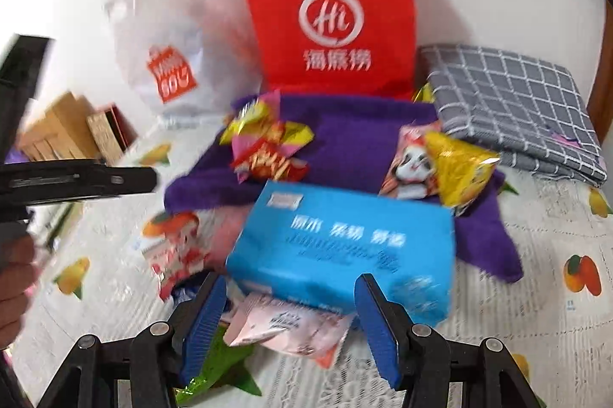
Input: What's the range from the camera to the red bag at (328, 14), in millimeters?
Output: 272 mm
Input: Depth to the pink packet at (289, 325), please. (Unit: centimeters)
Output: 16.9 cm
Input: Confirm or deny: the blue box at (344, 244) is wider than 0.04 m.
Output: yes
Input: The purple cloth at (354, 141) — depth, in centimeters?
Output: 32.9 cm
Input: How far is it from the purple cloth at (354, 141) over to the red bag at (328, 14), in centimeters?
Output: 18.0 cm
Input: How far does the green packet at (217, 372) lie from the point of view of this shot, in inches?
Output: 6.3 in
